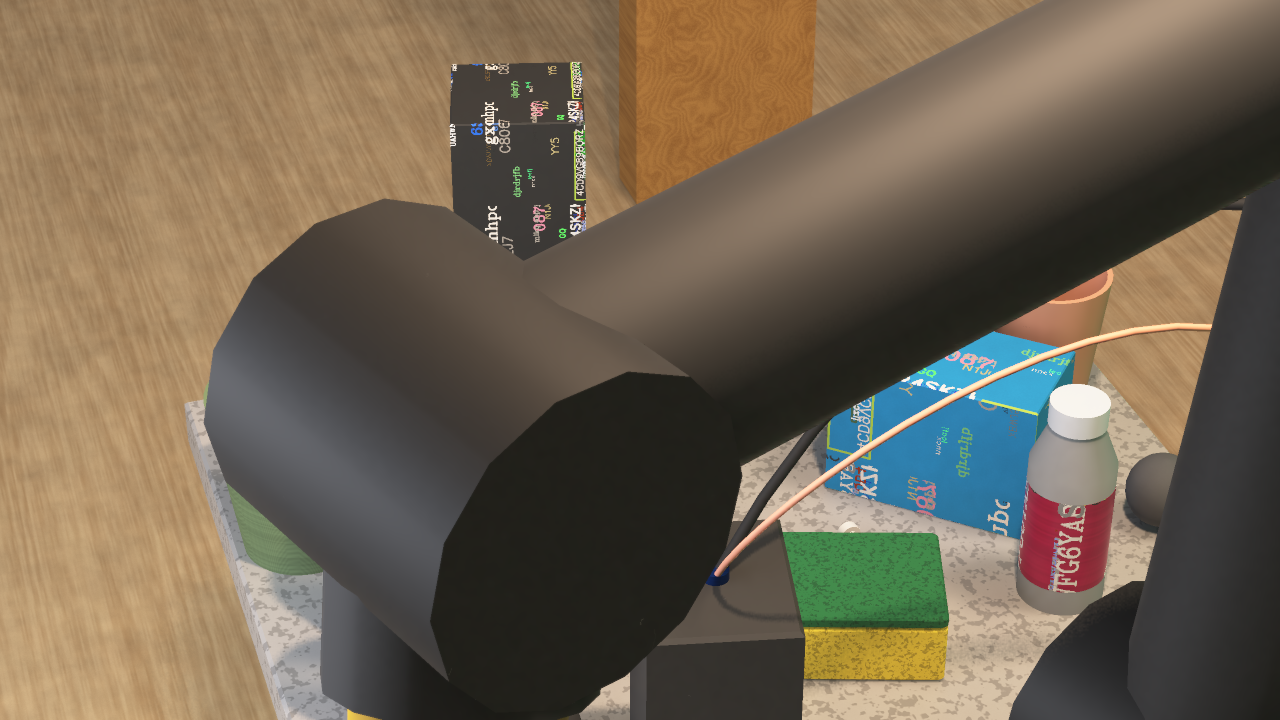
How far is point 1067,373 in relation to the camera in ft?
4.679

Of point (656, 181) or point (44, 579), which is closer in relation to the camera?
point (44, 579)

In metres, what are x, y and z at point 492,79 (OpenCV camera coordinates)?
(-0.079, -0.149, 1.432)

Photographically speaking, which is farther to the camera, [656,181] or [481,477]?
[656,181]

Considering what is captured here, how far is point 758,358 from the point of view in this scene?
0.750 m

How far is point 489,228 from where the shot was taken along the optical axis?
4.675ft

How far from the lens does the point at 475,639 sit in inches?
28.20

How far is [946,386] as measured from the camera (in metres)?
1.404

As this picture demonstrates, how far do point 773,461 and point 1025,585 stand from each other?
6.89 inches

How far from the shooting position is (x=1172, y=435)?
8.631ft

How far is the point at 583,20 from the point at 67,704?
1369mm

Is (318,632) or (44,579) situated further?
(44,579)

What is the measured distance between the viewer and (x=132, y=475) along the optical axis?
257.3 centimetres

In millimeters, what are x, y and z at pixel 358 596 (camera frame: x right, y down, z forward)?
(-78, 65, 743)

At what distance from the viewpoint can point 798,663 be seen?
1153 mm

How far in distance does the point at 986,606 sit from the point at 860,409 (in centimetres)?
12.7

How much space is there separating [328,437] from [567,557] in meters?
0.072
